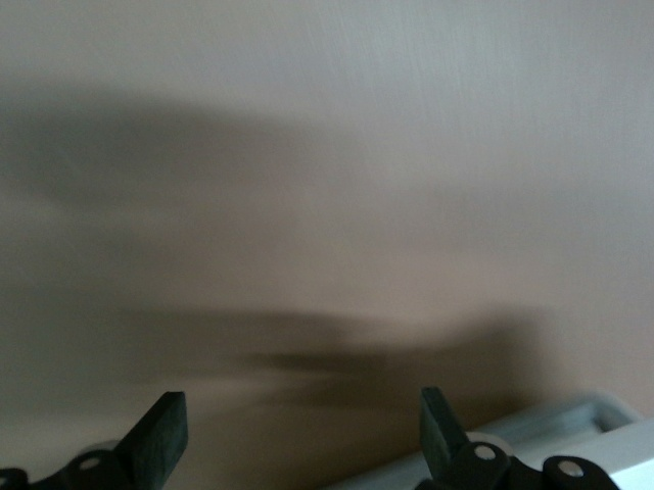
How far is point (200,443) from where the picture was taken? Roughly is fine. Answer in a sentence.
Looking through the camera, point (200,443) is about 0.20 m away.

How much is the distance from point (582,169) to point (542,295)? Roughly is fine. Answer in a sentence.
A string stretched from point (582,169) to point (542,295) would measure 0.06 m.

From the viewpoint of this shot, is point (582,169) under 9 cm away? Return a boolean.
False

